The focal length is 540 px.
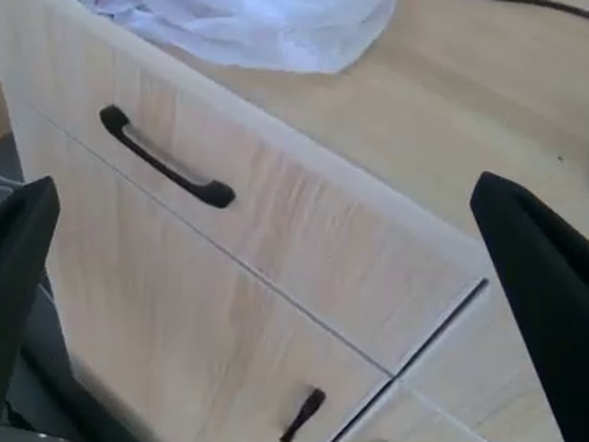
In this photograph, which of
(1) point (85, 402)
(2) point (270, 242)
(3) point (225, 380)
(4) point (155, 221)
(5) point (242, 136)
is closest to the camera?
(5) point (242, 136)

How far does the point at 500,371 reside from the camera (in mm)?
336

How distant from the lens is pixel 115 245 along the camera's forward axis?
21.10 inches

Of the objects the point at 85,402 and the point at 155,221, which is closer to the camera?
the point at 155,221

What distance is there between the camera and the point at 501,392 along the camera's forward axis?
347 mm

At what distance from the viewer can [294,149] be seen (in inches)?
12.28

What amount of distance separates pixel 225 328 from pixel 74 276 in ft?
0.923

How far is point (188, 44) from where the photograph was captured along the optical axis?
0.284m

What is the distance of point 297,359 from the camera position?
469 millimetres

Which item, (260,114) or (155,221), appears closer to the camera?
(260,114)

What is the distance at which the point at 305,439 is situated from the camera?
0.565 metres

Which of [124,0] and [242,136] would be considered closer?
[124,0]

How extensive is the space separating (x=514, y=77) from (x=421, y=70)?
6.8 centimetres

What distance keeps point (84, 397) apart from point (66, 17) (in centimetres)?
92.0

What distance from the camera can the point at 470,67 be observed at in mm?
381

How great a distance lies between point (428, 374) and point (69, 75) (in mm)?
340

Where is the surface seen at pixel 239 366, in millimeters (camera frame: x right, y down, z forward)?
(-59, 149, 548)

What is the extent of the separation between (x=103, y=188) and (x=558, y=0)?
1.377 feet

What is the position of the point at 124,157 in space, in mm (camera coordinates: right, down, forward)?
(-138, -51, 419)

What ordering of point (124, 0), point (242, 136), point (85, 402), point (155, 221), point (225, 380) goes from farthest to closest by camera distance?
point (85, 402), point (225, 380), point (155, 221), point (242, 136), point (124, 0)

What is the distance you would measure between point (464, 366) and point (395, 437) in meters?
0.141

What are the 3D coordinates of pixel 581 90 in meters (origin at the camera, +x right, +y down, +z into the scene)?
(0.193, -0.089, 0.388)

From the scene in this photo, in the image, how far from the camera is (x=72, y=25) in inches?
13.77
